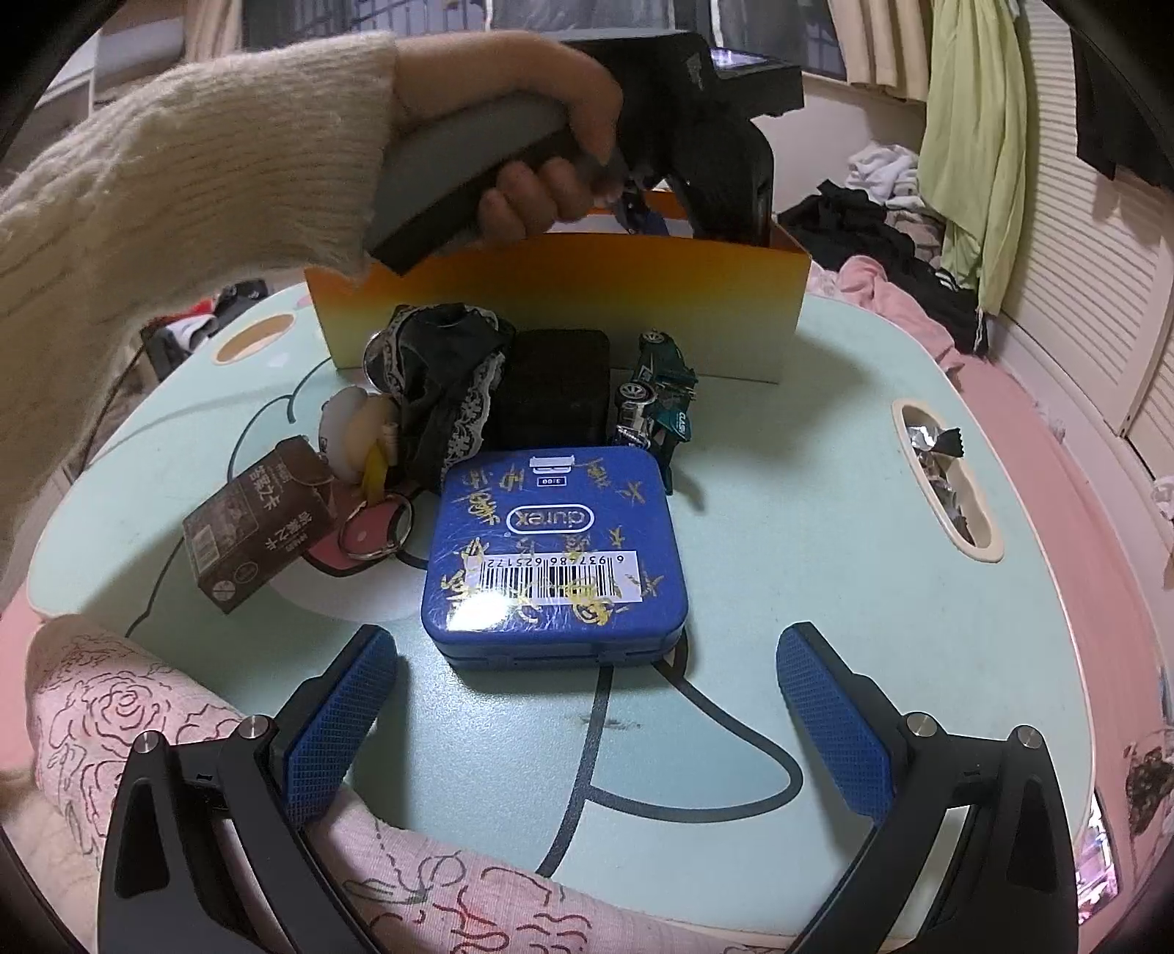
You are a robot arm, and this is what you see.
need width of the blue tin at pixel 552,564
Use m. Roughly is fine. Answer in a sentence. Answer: From the image, the width of the blue tin at pixel 552,564 is estimated at 0.06m.
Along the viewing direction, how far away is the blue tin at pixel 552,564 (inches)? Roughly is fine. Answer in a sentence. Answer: The depth of the blue tin at pixel 552,564 is 4in.
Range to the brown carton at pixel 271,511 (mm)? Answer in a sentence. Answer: In camera coordinates, the brown carton at pixel 271,511 has a depth of 124mm.
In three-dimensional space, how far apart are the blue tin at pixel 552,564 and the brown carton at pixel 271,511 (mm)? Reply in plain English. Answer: Straight-line distance, the blue tin at pixel 552,564 to the brown carton at pixel 271,511: 99mm.
